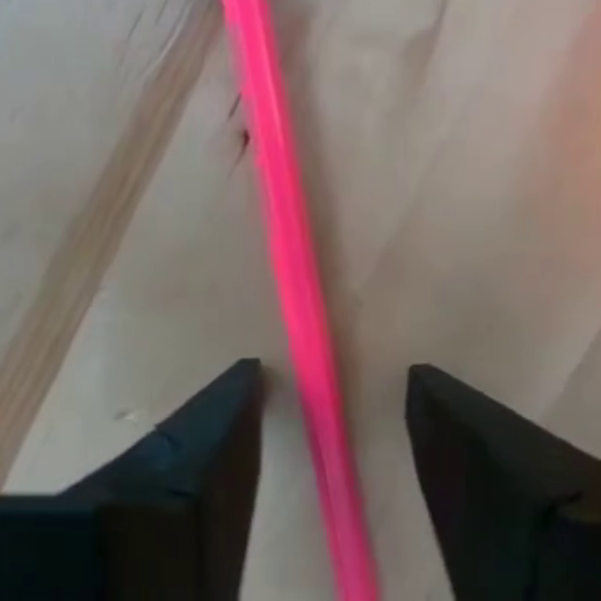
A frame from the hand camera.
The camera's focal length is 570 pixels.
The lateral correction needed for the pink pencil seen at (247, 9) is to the left.
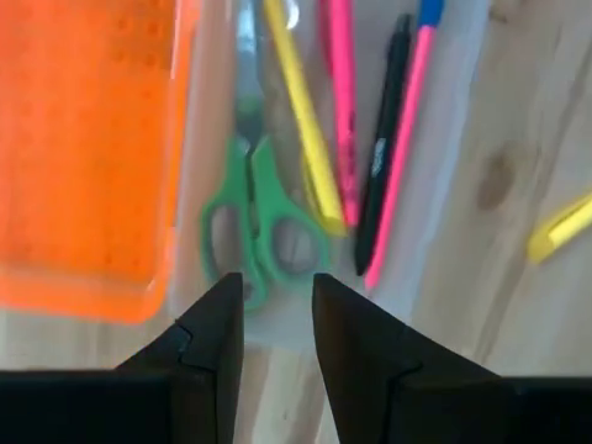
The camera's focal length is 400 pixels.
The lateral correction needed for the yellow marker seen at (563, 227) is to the right.
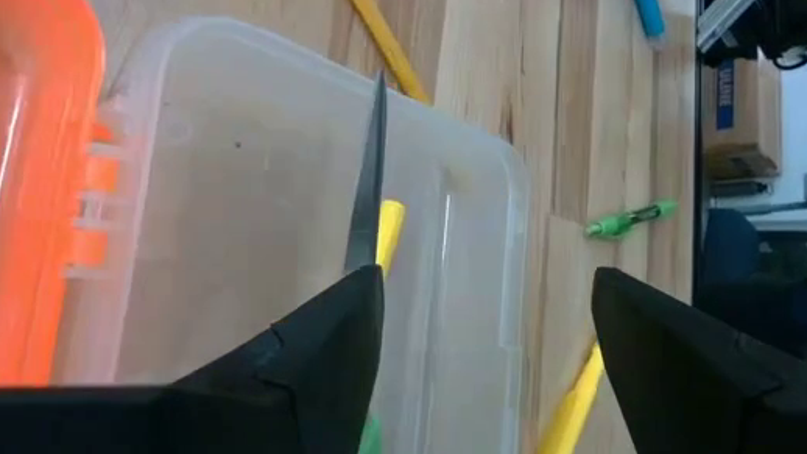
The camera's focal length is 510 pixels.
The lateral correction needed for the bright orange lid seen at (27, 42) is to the left.
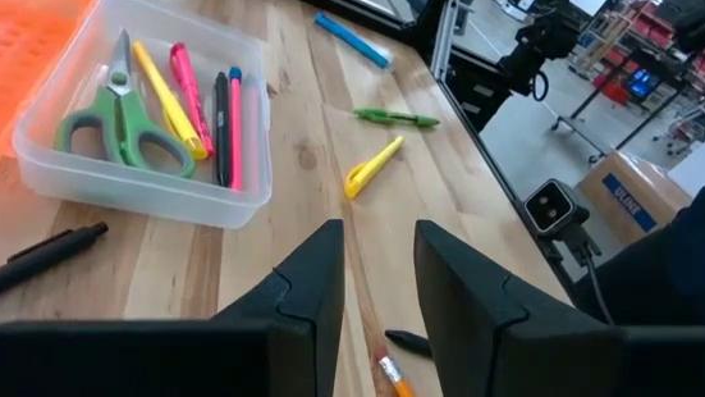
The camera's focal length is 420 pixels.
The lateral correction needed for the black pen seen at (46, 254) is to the left.
